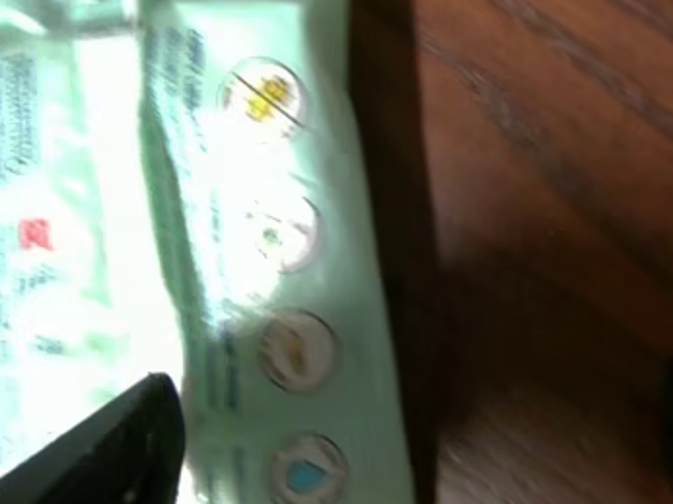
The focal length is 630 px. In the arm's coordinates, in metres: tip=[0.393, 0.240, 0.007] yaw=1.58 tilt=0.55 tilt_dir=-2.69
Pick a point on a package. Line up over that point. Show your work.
Package: pixel (166, 238)
Where the gripper would land: (412, 411)
Error right in the picture ≈ -0.035 m
Error up in the picture ≈ 0.027 m
Picture right, in the arm's axes = (cos(yaw), sin(yaw)) = (cos(1.58), sin(1.58)) = (-0.009, 1.000)
Picture up, in the arm's axes = (-sin(yaw), cos(yaw)) = (-1.000, -0.009)
Move = error right × picture right + error up × picture up = -0.035 × (-0.009, 1.000) + 0.027 × (-1.000, -0.009) = (-0.027, -0.035) m
Target = tip + move = (0.393, 0.240) + (-0.027, -0.035) = (0.366, 0.205) m
Length of the move = √((-0.027)² + (-0.035)²) = 0.044 m
Lined up before the move (within 0.02 m)? 0.044 ≥ 0.02, so no
